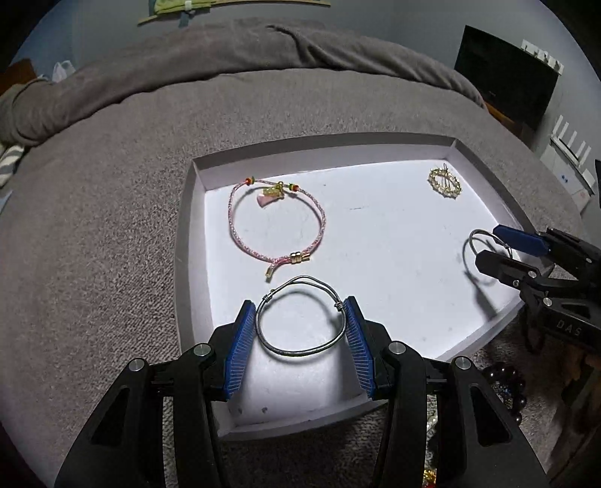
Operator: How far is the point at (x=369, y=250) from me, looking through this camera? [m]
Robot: About 0.161 metres.
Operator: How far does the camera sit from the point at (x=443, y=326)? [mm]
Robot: It's about 129 millimetres away.
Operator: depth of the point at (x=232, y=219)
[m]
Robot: 0.172 metres.
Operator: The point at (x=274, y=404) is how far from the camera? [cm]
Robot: I'd say 10.3 centimetres.
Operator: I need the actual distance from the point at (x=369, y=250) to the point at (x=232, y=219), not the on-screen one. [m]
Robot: roughly 0.105 metres
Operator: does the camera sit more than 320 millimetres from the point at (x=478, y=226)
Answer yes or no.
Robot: No.
